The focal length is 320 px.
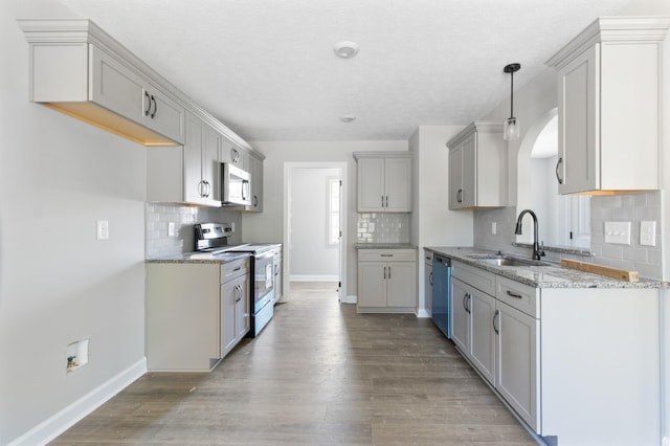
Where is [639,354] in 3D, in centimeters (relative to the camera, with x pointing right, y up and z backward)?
(154, -67, -162)

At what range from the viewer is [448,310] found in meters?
3.12

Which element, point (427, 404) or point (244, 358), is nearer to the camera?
point (427, 404)

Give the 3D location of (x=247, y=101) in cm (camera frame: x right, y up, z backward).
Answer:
(-89, 124, -326)

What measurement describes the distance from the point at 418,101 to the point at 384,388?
2663mm

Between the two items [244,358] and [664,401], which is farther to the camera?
[244,358]

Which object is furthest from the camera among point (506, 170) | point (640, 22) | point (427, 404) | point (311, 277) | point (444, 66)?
point (311, 277)

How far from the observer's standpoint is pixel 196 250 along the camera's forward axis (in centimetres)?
336

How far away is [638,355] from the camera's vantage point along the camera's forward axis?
1.62 metres

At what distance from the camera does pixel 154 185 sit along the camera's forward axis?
2.59 metres

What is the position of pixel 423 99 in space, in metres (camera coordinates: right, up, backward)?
(0.89, 1.24, -3.23)

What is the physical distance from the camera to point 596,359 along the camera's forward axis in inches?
64.6

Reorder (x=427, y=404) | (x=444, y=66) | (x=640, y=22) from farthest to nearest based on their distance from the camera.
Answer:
(x=444, y=66), (x=427, y=404), (x=640, y=22)

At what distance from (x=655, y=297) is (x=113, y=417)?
3.13 meters

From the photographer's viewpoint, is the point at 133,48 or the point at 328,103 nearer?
the point at 133,48

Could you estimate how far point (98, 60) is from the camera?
5.59 ft

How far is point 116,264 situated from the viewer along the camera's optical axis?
89.2 inches

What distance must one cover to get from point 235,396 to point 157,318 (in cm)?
93

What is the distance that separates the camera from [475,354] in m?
2.48

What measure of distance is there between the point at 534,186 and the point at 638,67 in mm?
4831

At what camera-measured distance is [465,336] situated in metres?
2.70

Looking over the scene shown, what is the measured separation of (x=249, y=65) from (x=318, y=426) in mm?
2580

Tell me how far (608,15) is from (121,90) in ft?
9.55
